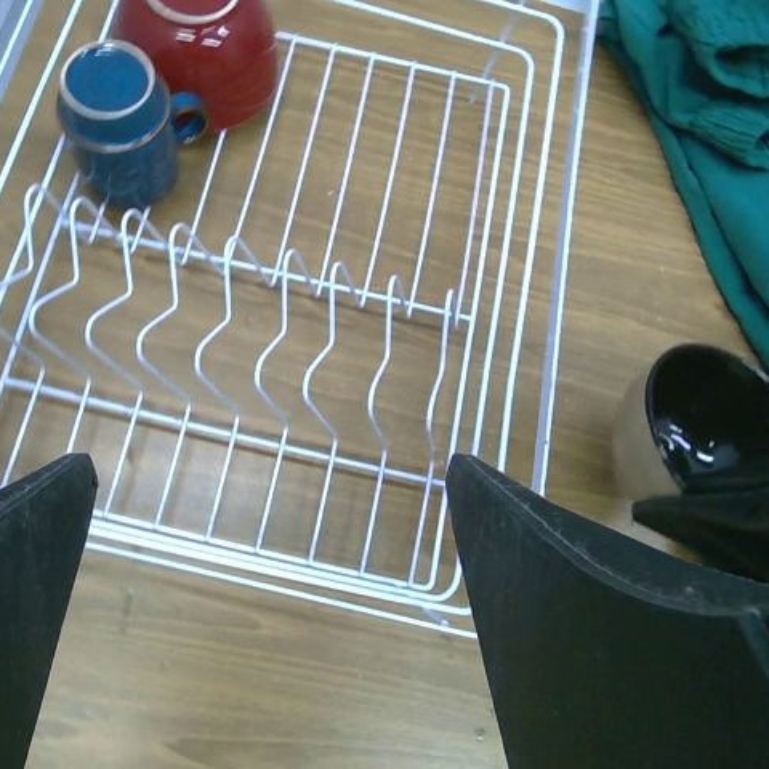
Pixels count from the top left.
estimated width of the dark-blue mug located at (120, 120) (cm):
8.6
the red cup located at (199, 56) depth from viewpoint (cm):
38.4
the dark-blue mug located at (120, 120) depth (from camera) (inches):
13.3
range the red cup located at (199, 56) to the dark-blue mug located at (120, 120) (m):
0.085
